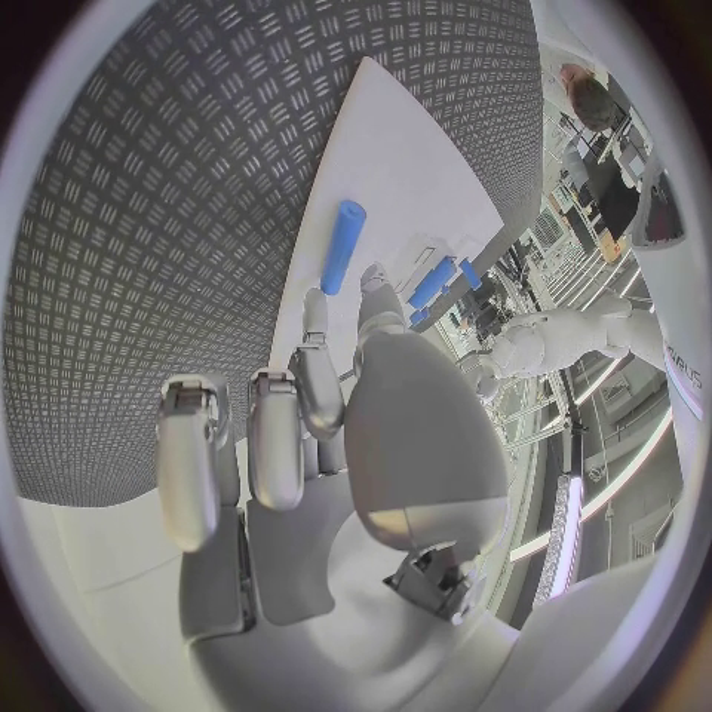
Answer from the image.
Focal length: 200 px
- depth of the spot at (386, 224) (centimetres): 13.0
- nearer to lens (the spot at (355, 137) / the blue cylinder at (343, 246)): spot at (355, 137)
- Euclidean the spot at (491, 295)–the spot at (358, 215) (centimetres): 195.9
